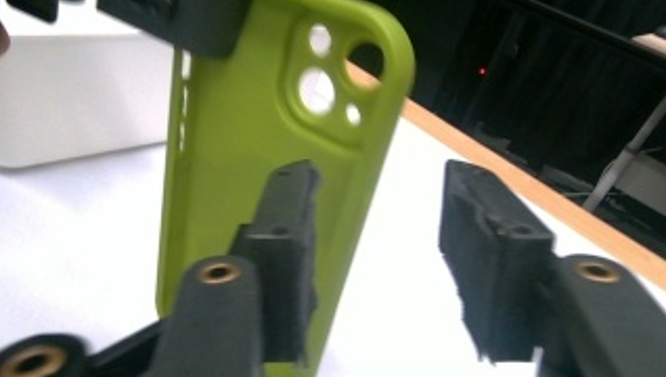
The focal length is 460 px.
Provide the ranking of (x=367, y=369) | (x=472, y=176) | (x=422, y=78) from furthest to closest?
(x=422, y=78) > (x=367, y=369) > (x=472, y=176)

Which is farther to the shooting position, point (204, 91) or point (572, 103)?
point (572, 103)

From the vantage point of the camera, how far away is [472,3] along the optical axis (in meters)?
1.445

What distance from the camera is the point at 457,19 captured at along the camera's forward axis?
148.8 centimetres

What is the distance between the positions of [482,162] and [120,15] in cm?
45.5

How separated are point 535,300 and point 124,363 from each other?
0.063 meters

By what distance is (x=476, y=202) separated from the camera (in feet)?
0.275

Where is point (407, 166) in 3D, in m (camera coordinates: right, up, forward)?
(0.070, 0.021, 0.429)

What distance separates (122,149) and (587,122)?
200.3 cm

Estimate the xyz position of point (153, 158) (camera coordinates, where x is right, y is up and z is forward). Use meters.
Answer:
(-0.132, 0.023, 0.337)

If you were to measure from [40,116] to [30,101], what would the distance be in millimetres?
12

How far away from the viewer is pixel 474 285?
0.269 ft

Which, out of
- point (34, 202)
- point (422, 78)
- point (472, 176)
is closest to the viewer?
point (472, 176)

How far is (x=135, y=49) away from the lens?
283mm

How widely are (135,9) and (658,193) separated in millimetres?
1823

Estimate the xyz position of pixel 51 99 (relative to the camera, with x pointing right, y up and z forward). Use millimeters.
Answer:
(-168, 53, 269)

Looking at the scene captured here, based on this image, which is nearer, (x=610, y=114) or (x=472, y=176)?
(x=472, y=176)

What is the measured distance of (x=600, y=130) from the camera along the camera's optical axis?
1873 millimetres

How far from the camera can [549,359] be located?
0.230ft

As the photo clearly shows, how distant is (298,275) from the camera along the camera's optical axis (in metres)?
0.075

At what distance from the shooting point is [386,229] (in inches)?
13.60

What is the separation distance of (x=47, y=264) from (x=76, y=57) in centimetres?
11.8

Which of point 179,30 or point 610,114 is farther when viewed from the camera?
point 610,114
